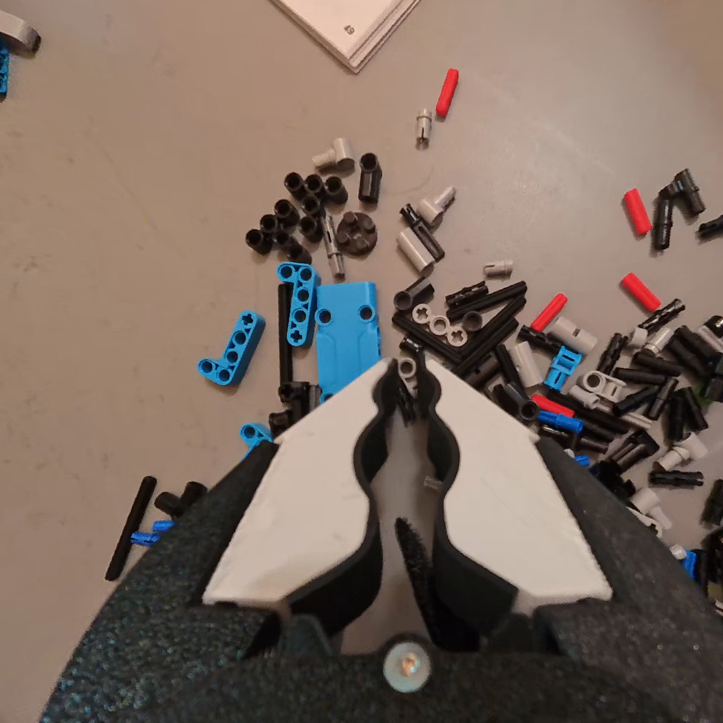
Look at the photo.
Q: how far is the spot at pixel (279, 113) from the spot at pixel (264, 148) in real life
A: Roughly 15 millimetres in a straight line.
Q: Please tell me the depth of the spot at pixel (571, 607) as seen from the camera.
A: Somewhere near 55 millimetres.
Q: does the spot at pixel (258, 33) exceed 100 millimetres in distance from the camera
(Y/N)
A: Y
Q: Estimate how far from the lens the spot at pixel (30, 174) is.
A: Estimated at 209 millimetres.
